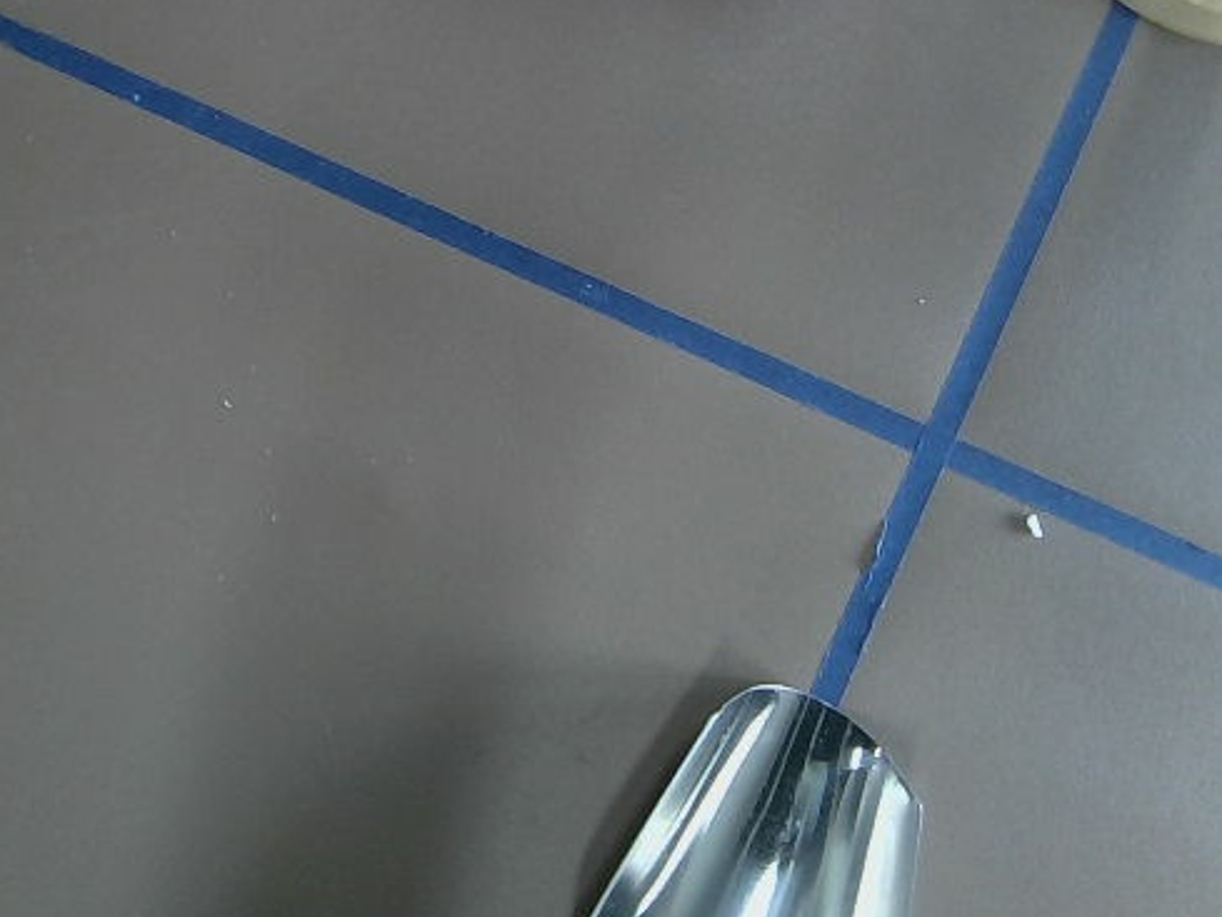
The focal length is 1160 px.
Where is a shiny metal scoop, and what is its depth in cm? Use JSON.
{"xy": [788, 823], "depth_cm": 34.6}
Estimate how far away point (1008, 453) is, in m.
0.370
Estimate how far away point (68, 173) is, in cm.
38.5
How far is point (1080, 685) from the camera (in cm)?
36.5
